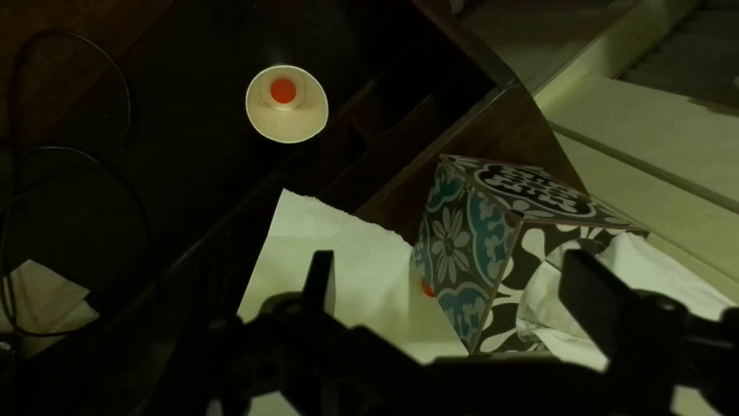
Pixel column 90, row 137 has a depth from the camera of 53.1 cm.
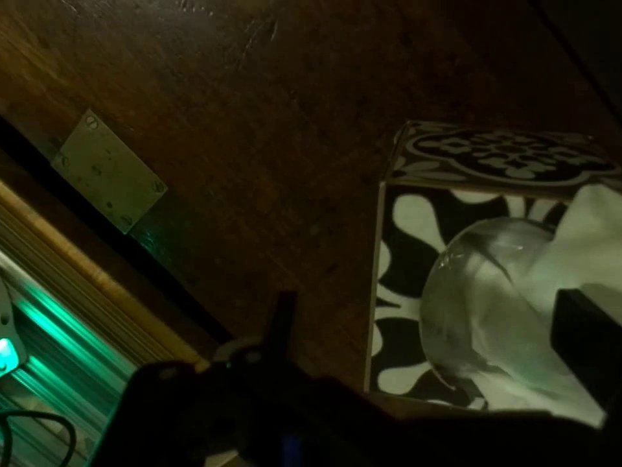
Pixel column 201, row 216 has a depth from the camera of 36.6 cm.
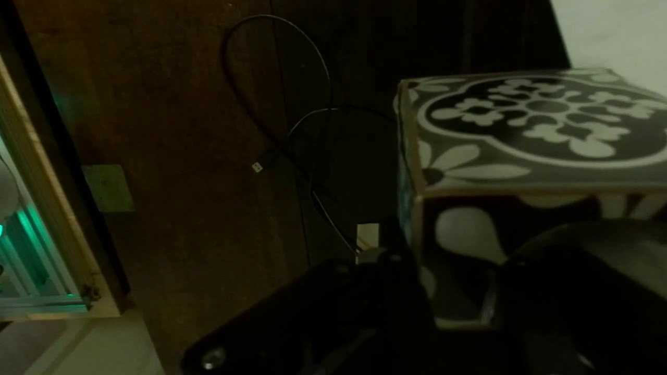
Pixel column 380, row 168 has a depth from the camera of 52.7 cm.
